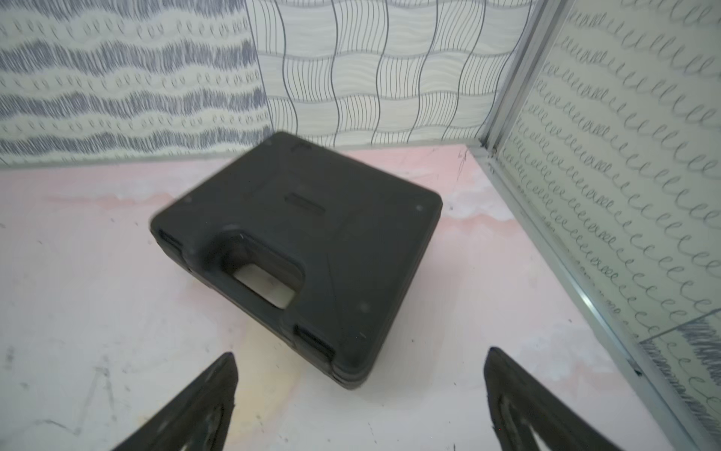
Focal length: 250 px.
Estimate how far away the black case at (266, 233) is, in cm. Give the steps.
True span ≈ 22.5 cm
Edge pixels: (183, 196), (404, 296)
Span in pixels = √((404 - 183)² + (296 - 196)²) = 243 px
Depth = focal length · true span / span in pixels = 250 · 22.5 / 243 = 23.1 cm
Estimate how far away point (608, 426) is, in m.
0.197
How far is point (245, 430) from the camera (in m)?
0.188
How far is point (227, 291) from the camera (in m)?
0.212
